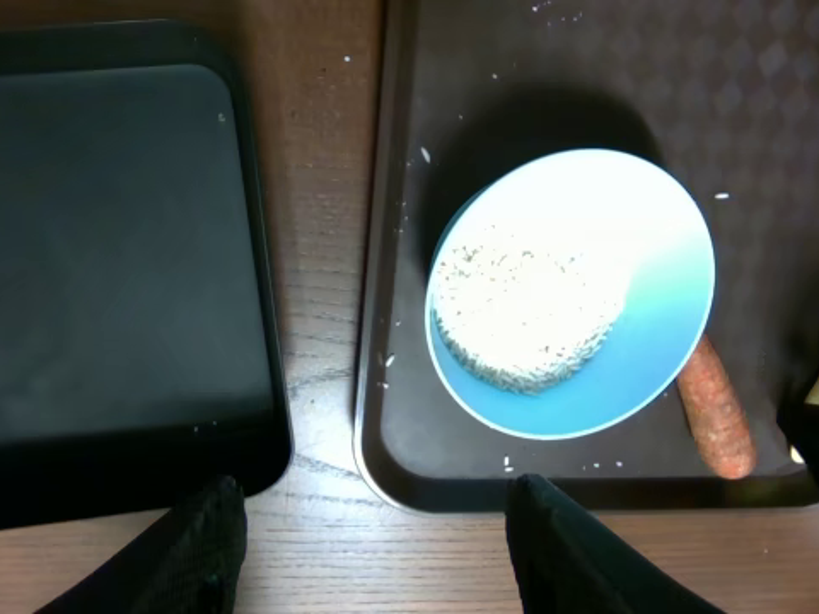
In this image, the depth of the black tray at 53,372 is roughly 9.8 inches.
In this image, the depth of the brown tray at 736,91 is roughly 9.7 inches.
To line the gripper up with the brown tray at 736,91, it should move 6.5 inches to the right and 2.0 inches up.
Compared with the jaws, the black tray at 53,372 is off to the left.
